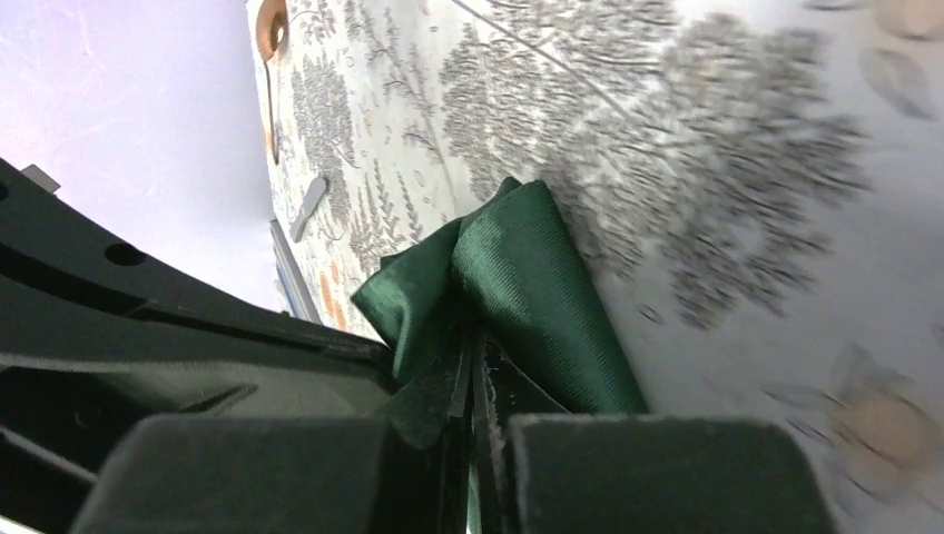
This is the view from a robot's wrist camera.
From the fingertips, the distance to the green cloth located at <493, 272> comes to 40 mm.
